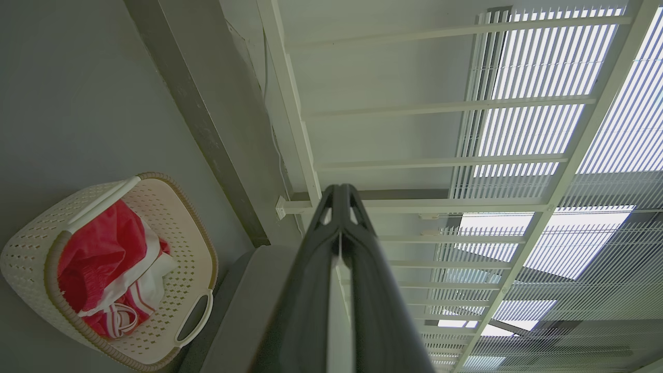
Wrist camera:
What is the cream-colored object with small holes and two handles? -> A laundry basket
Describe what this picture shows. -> A sideways view past a dark gripper shows a perforated basket holding red and white fabric on a gray floor, near a pale railing and windows with slatted coverings.
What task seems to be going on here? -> Handling laundry
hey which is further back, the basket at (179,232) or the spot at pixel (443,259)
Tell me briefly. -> Looks like the spot at pixel (443,259).
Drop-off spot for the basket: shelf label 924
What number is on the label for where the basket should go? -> 924
